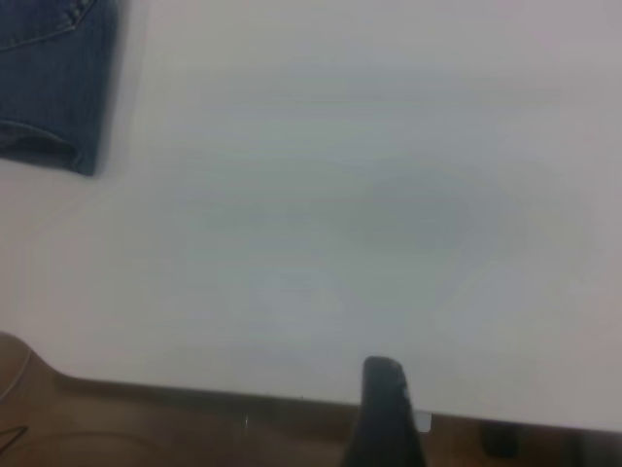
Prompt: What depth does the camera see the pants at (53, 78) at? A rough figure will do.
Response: It's about 0.46 metres away.

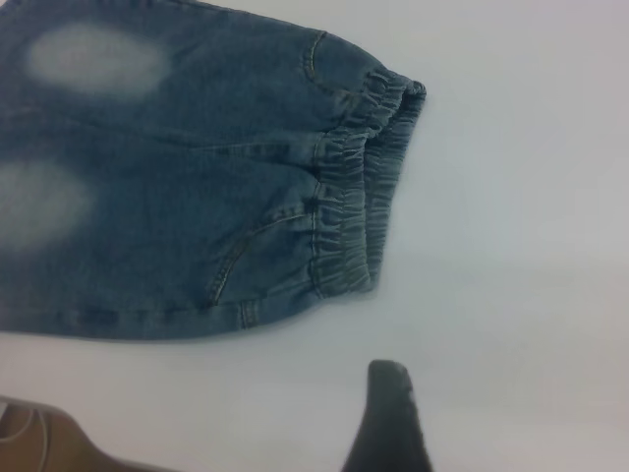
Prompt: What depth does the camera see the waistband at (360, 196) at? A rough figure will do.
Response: It's about 0.49 metres away.

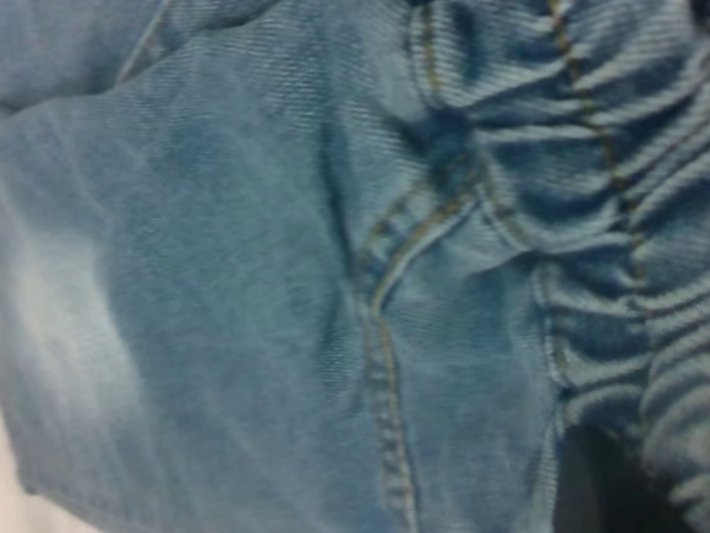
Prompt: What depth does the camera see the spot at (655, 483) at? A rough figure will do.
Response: It's about 0.11 metres away.

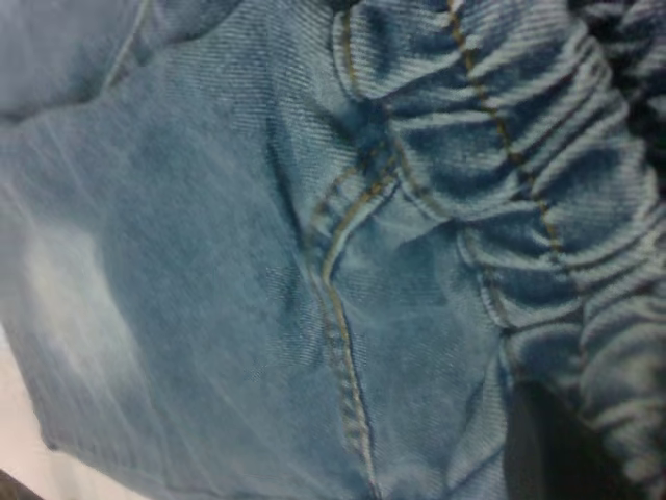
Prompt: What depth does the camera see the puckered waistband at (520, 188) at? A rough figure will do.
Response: It's about 0.14 metres away.

